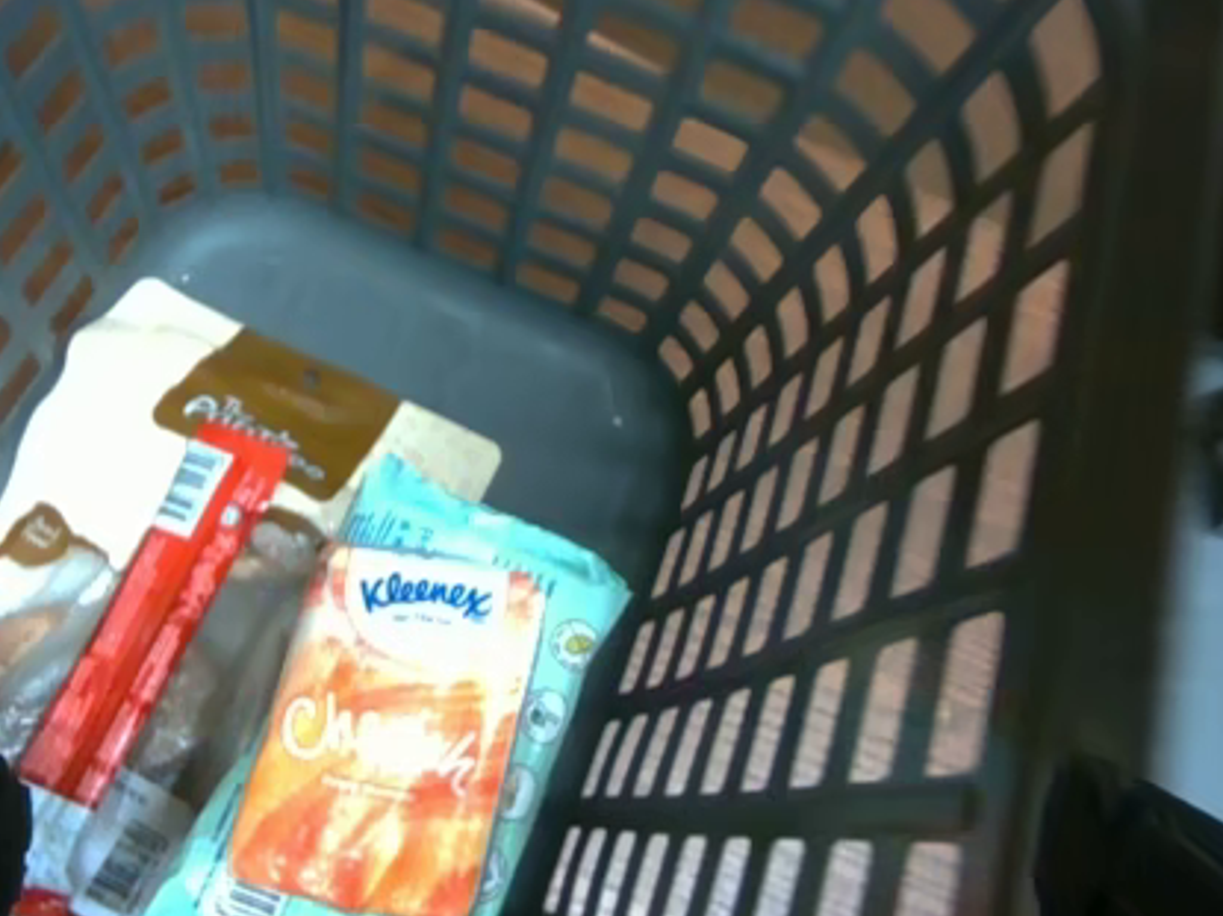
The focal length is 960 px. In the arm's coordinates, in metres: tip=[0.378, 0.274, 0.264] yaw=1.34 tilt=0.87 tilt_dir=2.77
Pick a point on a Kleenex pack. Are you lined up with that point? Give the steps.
Kleenex pack: at (414, 746)
Where the gripper would land if lowered straight down: (427, 839)
Gap right in the picture ≈ -0.004 m
Gap up in the picture ≈ 0.018 m
Picture right, in the arm's axes = (cos(yaw), sin(yaw)) = (cos(1.34), sin(1.34)) = (0.229, 0.973)
Picture up, in the arm's axes = (-sin(yaw), cos(yaw)) = (-0.973, 0.229)
Move = gap right × picture right + gap up × picture up = -0.004 × (0.229, 0.973) + 0.018 × (-0.973, 0.229) = (-0.018, 0.000) m
New position = tip + move = (0.378, 0.274) + (-0.018, 0.000) = (0.360, 0.274) m
Length of the move = √((-0.018)² + 0.000²) = 0.018 m
Lined up (within 0.02 m)? 0.018 < 0.02, so yes
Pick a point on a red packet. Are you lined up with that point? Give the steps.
Red packet: at (157, 628)
Where the gripper would land if lowered straight down: (427, 839)
Gap right in the picture ≈ -0.079 m
Gap up in the picture ≈ 0.062 m
Picture right, in the arm's axes = (cos(yaw), sin(yaw)) = (cos(1.34), sin(1.34)) = (0.229, 0.973)
Picture up, in the arm's axes = (-sin(yaw), cos(yaw)) = (-0.973, 0.229)
Move = gap right × picture right + gap up × picture up = -0.079 × (0.229, 0.973) + 0.062 × (-0.973, 0.229) = (-0.078, -0.063) m
New position = tip + move = (0.378, 0.274) + (-0.078, -0.063) = (0.300, 0.211) m
Length of the move = √((-0.078)² + (-0.063)²) = 0.100 m
Lined up (within 0.02 m)? 0.100 ≥ 0.02, so no
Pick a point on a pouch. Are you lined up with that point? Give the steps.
Pouch: at (266, 404)
Where the gripper would land if lowered straight down: (427, 839)
Gap right in the picture ≈ -0.057 m
Gap up in the picture ≈ 0.150 m
Picture right, in the arm's axes = (cos(yaw), sin(yaw)) = (cos(1.34), sin(1.34)) = (0.229, 0.973)
Picture up, in the arm's axes = (-sin(yaw), cos(yaw)) = (-0.973, 0.229)
Move = gap right × picture right + gap up × picture up = -0.057 × (0.229, 0.973) + 0.150 × (-0.973, 0.229) = (-0.159, -0.021) m
New position = tip + move = (0.378, 0.274) + (-0.159, -0.021) = (0.219, 0.253) m
Length of the move = √((-0.159)² + (-0.021)²) = 0.160 m
Lined up (within 0.02 m)? 0.160 ≥ 0.02, so no
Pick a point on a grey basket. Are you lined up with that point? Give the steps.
Grey basket: at (867, 614)
Where the gripper would land if lowered straight down: (427, 839)
Gap right in the picture ≈ 0.082 m
Gap up in the picture ≈ 0.041 m
Picture right, in the arm's axes = (cos(yaw), sin(yaw)) = (cos(1.34), sin(1.34)) = (0.229, 0.973)
Picture up, in the arm's axes = (-sin(yaw), cos(yaw)) = (-0.973, 0.229)
Move = gap right × picture right + gap up × picture up = 0.082 × (0.229, 0.973) + 0.041 × (-0.973, 0.229) = (-0.021, 0.089) m
New position = tip + move = (0.378, 0.274) + (-0.021, 0.089) = (0.357, 0.363) m
Length of the move = √((-0.021)² + 0.089²) = 0.091 m
Lined up (within 0.02 m)? 0.091 ≥ 0.02, so no
